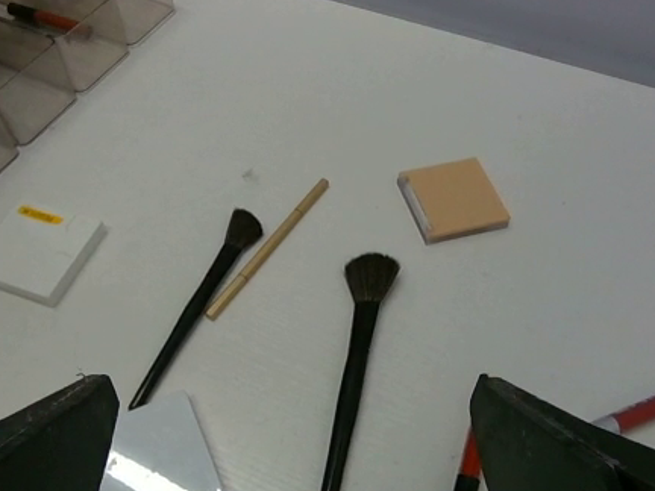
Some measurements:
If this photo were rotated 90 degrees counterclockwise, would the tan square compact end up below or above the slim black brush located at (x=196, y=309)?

above

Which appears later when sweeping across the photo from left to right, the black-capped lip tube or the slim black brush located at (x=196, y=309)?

the black-capped lip tube

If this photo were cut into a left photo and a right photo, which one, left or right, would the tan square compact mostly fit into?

right

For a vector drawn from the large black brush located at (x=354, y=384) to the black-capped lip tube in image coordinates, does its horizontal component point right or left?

right

